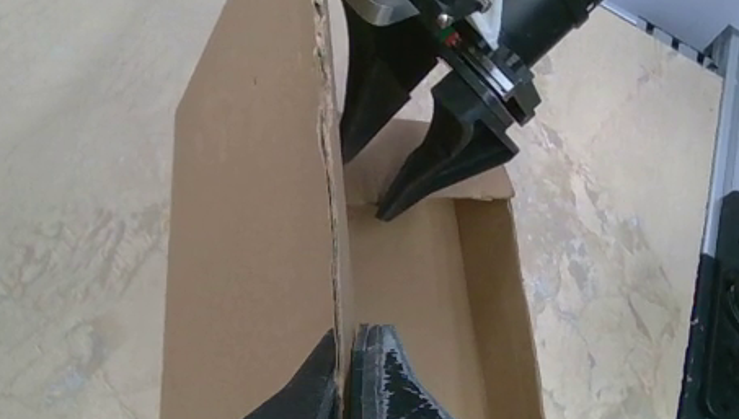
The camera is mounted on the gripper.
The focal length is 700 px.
Which one is farther, camera-wise: the spot at 511,13 or the spot at 439,238? Answer in JSON. -> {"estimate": "spot at 439,238"}
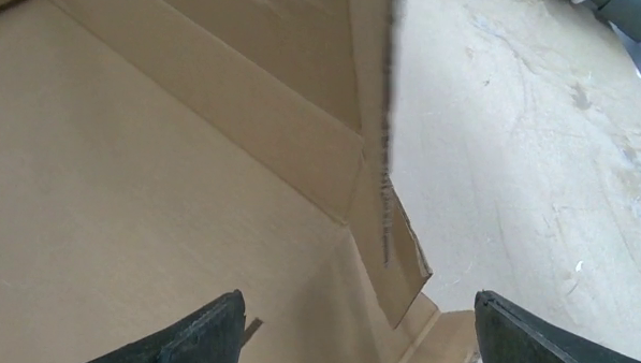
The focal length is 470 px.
Which one is farther, camera-wise: the spot at 615,115 or the spot at 62,132? Answer in JSON. -> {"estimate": "spot at 615,115"}
